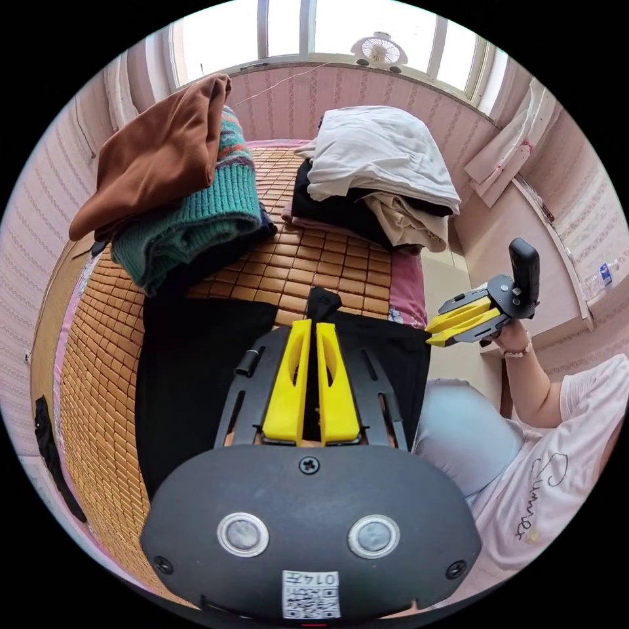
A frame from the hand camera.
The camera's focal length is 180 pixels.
I'm checking: the point at (460,428) further than 500 millimetres from the camera? Return a boolean. -> False
I'm checking: the point at (217,281) further than 200 millimetres from the camera? Return a boolean. -> True
I'm checking: the point at (196,371) further than 160 millimetres from the camera? Return a boolean. -> True
I'm checking: the point at (175,221) further than 90 millimetres from the camera? Return a boolean. -> True
I'm checking: the point at (443,384) further than 480 millimetres from the camera? Return a boolean. -> False
I'm checking: the point at (204,373) further than 700 millimetres from the camera? Return a boolean. -> False
How far does the camera sit from the point at (422,447) in mm? -> 295
